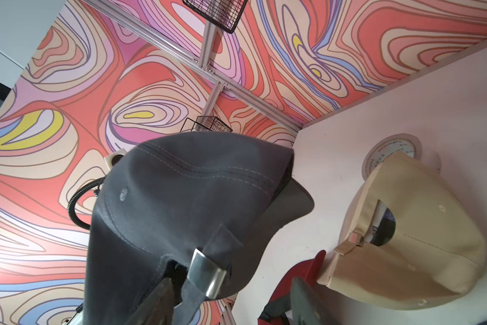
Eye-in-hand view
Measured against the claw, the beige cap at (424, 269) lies right.
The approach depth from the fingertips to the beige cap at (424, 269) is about 12 cm.
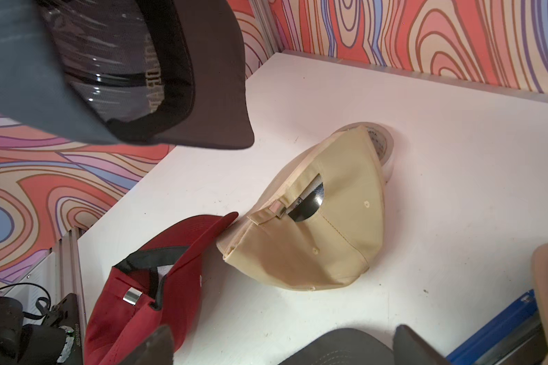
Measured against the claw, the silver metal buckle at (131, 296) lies left.
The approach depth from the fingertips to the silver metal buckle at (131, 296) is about 18 cm.
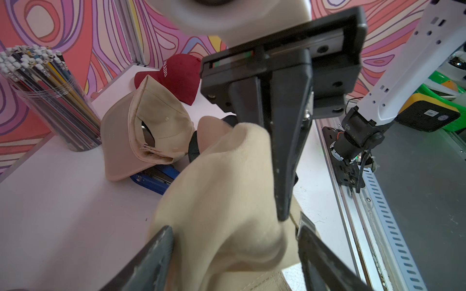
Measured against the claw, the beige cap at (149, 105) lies left.
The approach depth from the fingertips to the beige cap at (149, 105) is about 32 cm.
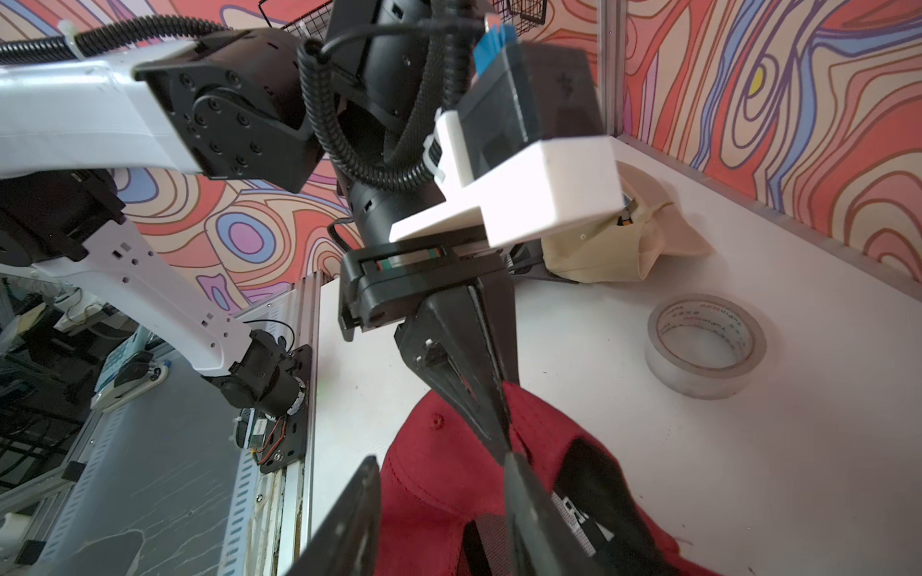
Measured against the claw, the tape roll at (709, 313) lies right.
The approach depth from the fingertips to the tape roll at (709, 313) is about 26 cm.
